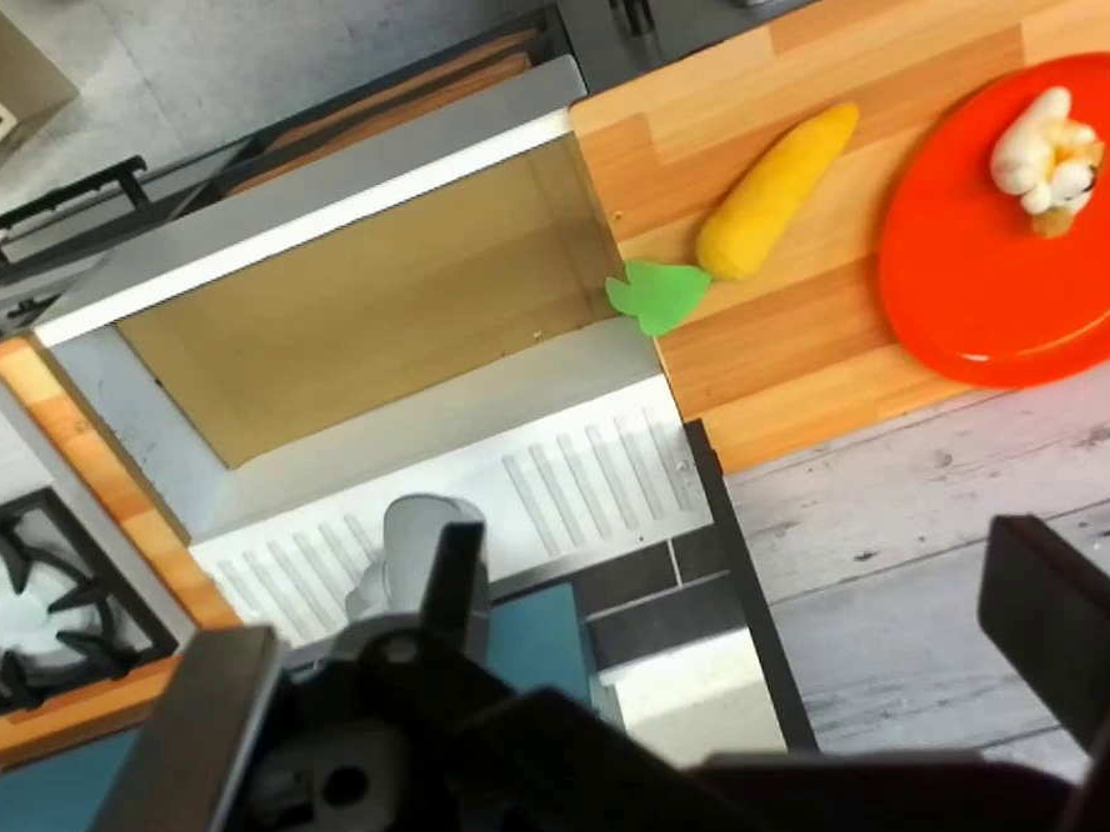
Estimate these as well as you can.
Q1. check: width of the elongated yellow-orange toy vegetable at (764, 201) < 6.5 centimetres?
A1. yep

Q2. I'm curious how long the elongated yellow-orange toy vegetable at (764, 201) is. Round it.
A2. close to 10 centimetres

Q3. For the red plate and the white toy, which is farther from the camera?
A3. I think the red plate.

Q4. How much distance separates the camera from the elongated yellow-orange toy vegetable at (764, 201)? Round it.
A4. Approximately 47 centimetres.

